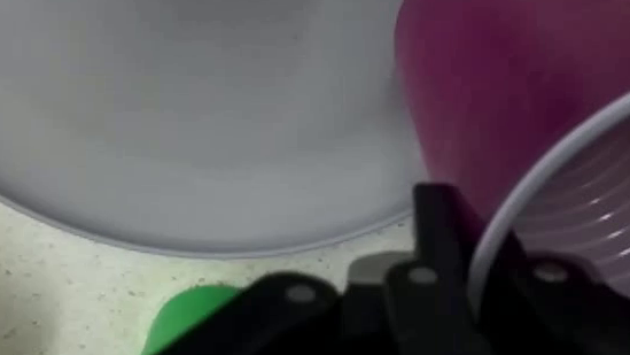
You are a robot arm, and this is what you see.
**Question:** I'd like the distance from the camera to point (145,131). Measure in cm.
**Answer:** About 29.5 cm.

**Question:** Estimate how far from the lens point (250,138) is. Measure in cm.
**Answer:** About 29.6 cm.

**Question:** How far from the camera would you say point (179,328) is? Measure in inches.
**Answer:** About 12.9 in.

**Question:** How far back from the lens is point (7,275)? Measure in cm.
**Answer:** About 33.3 cm.

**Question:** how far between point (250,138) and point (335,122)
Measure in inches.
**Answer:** About 1.2 in.

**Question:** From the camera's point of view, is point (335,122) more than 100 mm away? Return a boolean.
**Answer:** True

